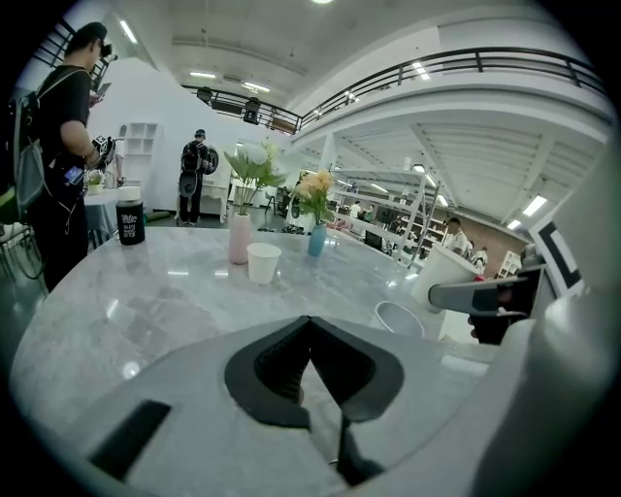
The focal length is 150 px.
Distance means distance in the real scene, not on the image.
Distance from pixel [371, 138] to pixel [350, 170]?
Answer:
4.3 feet
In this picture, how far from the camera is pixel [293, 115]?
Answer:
12.7 feet
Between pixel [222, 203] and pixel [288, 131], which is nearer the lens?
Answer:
Pixel [222, 203]
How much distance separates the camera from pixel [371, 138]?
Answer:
9.0 feet
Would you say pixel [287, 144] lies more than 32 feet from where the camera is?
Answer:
No
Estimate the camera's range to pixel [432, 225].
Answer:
16.9 feet
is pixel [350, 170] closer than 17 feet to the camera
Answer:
Yes
